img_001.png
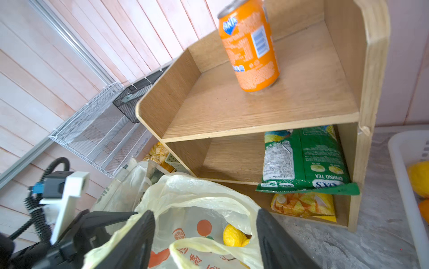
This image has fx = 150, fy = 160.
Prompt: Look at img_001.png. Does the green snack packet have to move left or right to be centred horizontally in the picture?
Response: left

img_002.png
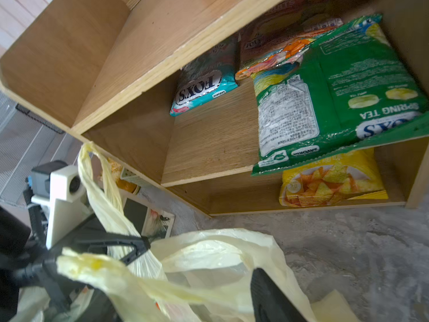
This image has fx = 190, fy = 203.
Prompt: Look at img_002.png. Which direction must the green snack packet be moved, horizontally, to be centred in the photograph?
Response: left

